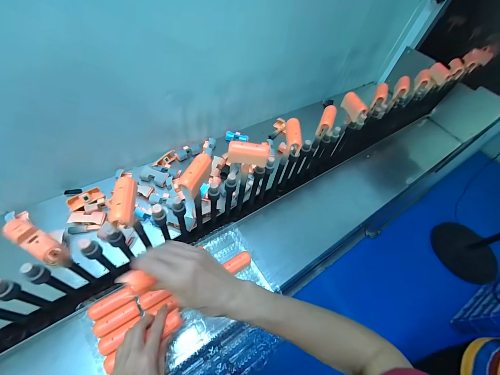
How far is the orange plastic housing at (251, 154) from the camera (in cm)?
44.9
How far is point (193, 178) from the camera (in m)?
0.390
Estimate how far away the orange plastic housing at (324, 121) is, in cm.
54.9
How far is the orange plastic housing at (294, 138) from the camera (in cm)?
48.6
